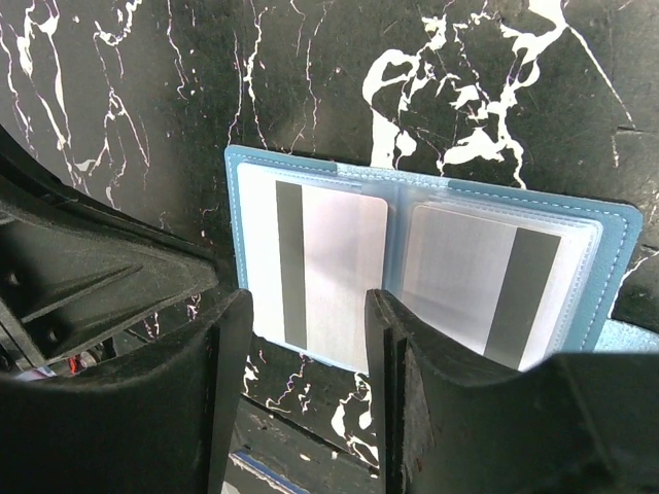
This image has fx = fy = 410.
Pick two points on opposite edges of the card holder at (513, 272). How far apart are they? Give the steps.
True span: about 15.7 cm
Edges: (235, 249), (609, 305)
Span in the image = sqrt((609 - 235)^2 + (305 - 249)^2) = 378 px
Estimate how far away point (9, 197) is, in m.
0.15
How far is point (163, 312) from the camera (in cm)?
27.1
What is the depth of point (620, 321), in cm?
13.4
